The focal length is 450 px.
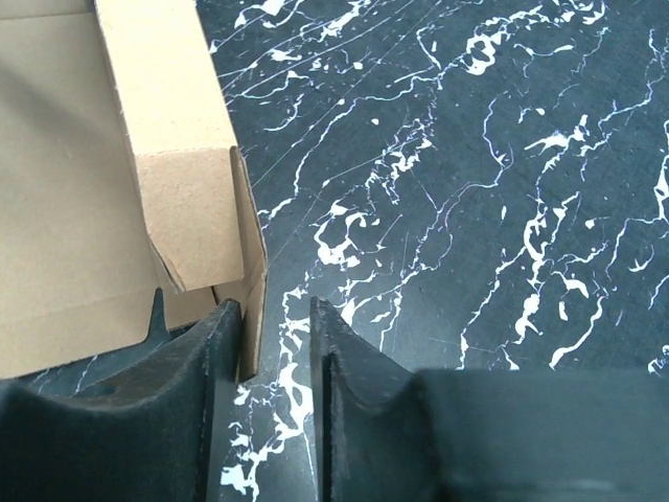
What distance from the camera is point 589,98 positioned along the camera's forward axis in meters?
0.354

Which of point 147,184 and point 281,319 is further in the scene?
point 281,319

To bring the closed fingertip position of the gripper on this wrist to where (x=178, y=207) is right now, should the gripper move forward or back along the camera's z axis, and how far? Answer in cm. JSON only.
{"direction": "back", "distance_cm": 1.9}

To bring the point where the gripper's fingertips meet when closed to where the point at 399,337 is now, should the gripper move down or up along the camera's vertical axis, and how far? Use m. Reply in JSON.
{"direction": "down", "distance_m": 0.029}

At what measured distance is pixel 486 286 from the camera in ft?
0.908

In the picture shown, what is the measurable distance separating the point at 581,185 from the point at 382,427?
12.79 inches

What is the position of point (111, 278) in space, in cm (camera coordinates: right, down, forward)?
(-12.0, 1.5, 23.3)

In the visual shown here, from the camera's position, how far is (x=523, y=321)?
0.273 meters

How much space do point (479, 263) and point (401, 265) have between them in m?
0.049

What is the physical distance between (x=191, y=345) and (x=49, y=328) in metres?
0.167

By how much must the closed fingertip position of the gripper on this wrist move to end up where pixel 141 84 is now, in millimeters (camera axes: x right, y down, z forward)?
(-35, -68, -20)

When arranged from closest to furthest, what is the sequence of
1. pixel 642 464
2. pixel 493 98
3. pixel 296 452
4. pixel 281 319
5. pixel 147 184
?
pixel 642 464 → pixel 147 184 → pixel 296 452 → pixel 281 319 → pixel 493 98

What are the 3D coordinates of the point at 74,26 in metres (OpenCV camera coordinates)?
(-0.171, -0.148, 0.284)

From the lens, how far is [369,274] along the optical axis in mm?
266

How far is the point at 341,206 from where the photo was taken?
27.9cm

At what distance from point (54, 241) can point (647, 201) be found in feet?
1.237

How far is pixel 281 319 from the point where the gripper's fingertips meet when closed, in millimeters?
100

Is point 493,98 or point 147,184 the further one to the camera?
point 493,98

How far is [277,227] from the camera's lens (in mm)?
266

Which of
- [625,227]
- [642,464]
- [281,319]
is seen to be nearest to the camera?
[642,464]

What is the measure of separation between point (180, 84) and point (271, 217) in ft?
0.460

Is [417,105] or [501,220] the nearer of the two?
[501,220]

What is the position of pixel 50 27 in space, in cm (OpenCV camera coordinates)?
(-18.5, -14.6, 27.9)

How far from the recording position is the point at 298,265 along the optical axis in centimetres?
25.9

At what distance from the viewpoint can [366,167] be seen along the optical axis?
293mm

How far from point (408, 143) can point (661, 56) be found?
243 mm

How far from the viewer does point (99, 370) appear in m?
0.216
